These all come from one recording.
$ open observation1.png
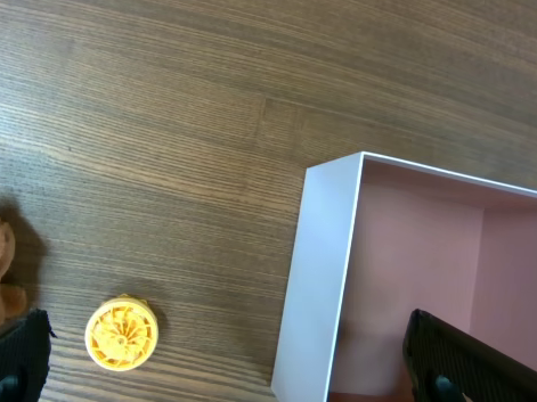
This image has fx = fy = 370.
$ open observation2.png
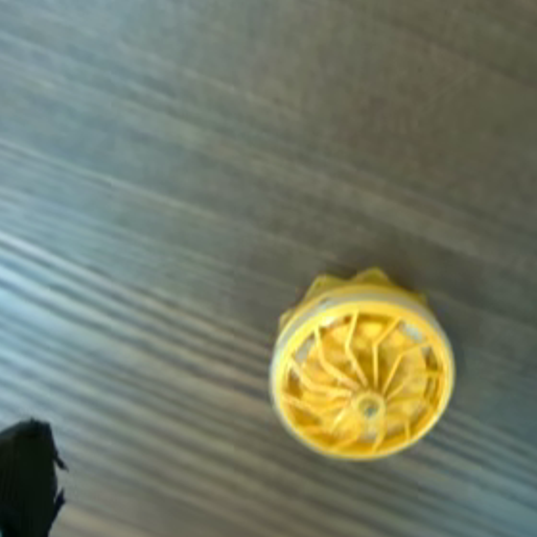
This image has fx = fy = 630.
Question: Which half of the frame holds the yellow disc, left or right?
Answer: right

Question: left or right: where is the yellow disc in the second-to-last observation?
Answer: left

